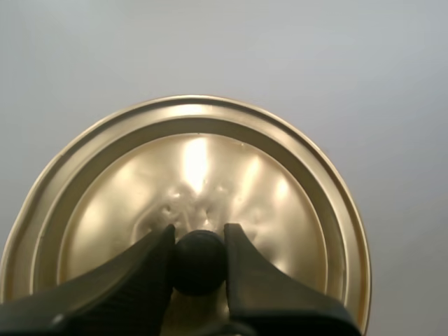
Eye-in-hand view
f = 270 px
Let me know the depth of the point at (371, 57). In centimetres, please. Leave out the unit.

28.8

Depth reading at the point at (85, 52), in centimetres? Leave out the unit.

27.9

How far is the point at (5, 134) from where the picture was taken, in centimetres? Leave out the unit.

25.3

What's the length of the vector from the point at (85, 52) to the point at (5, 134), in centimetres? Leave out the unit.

11.0

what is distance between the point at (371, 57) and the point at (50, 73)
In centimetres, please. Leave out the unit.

33.3

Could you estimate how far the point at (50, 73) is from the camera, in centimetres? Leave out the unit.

27.2

